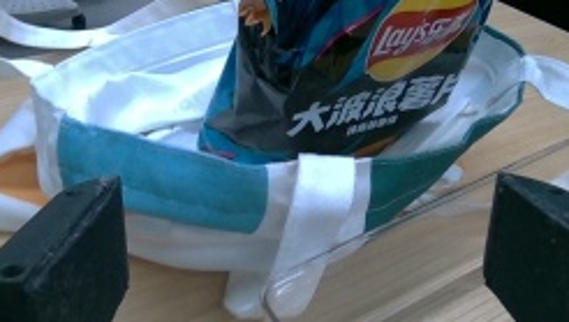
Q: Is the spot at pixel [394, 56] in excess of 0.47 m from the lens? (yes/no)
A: no
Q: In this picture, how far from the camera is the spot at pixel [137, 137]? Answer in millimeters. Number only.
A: 200
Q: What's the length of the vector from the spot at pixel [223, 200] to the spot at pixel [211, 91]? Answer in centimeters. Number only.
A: 18.0
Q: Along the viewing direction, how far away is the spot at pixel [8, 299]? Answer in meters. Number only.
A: 0.061
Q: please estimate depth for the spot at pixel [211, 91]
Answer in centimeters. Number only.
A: 36.8
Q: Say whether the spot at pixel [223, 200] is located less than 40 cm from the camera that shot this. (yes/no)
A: yes
